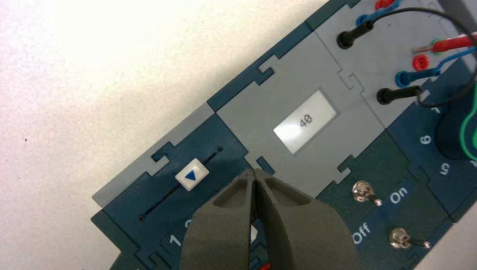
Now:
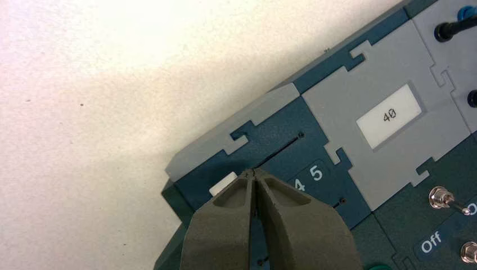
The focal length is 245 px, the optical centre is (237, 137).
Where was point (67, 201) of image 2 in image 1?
[20, 234]
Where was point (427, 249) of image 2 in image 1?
[357, 240]
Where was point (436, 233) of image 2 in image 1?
[364, 224]
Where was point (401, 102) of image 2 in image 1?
[316, 107]
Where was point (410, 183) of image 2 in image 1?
[333, 181]
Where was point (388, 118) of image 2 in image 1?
[304, 124]
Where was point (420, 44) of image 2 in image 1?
[325, 53]
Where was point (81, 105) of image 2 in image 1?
[26, 140]
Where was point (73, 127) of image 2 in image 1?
[19, 163]
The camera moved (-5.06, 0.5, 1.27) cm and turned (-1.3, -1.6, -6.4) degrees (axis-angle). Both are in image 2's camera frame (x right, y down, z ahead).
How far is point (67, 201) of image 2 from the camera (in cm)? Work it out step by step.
Same point in image 1: (20, 234)
Lens distortion: small
With the camera's turn undone = (20, 234) rotated by (1.3, 1.6, 6.4) degrees = (25, 202)
Disparity in x = 25 − 67 = -42 px
Pixels from centre = 25 − 237 = -212 px
Depth = (focal length × move right − pixels from centre × move ahead) / disparity = (245 × (-5.06) − (-212) × 1.27) / (-42) = (-1239.7 − (-269.24)) / (-42) = -970.46 / (-42) = 23.1 cm
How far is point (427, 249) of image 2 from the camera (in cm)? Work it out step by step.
Same point in image 1: (357, 240)
Lens distortion: small
With the camera's turn undone = (357, 240) rotated by (1.3, 1.6, 6.4) degrees = (352, 248)
Disparity in x = 352 − 427 = -75 px
Pixels from centre = 352 − 237 = 115 px
Depth = (focal length × move right − pixels from centre × move ahead) / disparity = (245 × (-5.06) − 115 × 1.27) / (-75) = (-1239.7 − 146.05) / (-75) = -1385.75 / (-75) = 18.5 cm
